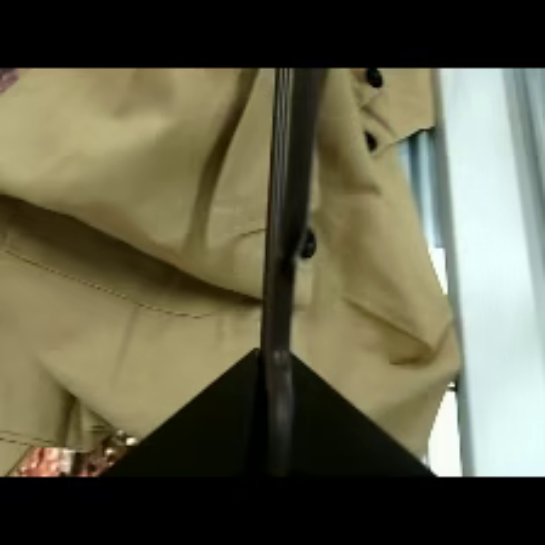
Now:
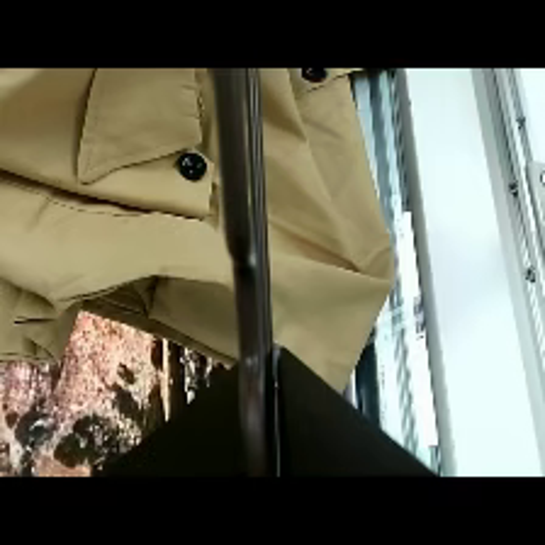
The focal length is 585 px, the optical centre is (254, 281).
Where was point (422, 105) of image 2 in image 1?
[474, 162]
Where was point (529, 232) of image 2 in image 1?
out of view
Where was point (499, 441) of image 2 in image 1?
out of view
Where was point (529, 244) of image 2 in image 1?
out of view
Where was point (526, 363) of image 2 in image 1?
out of view
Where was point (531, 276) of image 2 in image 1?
out of view
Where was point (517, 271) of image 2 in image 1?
out of view
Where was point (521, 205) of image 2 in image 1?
out of view
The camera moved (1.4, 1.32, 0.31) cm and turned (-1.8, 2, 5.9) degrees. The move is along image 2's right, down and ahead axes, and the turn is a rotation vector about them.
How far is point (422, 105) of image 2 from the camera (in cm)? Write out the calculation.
Match in image 1: (474, 162)
Lens distortion: small
With the camera's turn undone = (474, 162) rotated by (1.8, -2, -5.9) degrees = (438, 123)
Shift in y = 123 - 105 = 18 px
Pixels from centre = 123 - 281 = -158 px
Depth = (focal length × move down - pixels from centre × move ahead) / shift = (585 × 1.32 - (-158) × 0.31) / 18 = (772.2 - (-48.98)) / 18 = 821.18 / 18 = 45.6 cm
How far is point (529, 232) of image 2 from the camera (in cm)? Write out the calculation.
Match in image 1: out of view, so can't triangulate
Depth by eye ≈ 42.9 cm
